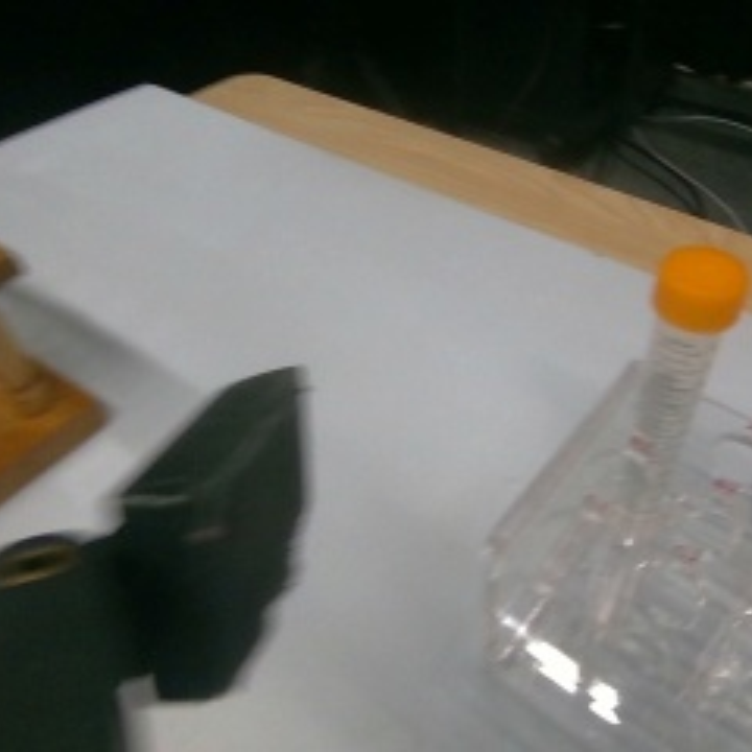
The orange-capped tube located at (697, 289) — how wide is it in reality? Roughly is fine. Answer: about 2 centimeters
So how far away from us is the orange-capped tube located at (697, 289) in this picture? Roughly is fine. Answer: about 15 centimeters
